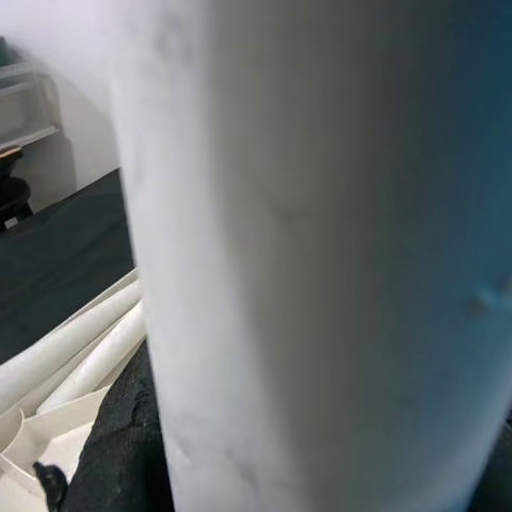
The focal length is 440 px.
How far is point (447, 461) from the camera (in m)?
0.063
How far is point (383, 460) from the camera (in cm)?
6.0
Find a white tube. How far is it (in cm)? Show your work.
Position in the image: (128, 333)
Edge pixels: (88, 356), (106, 375)
Size in pixels = sqrt((106 - 88)^2 + (375 - 356)^2) = 26 px
Real size ≈ 2.4 cm
Distance from the camera = focal length * real size / size in pixels = 440 * 2.4 / 26 = 40.6 cm
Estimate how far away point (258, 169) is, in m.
0.048
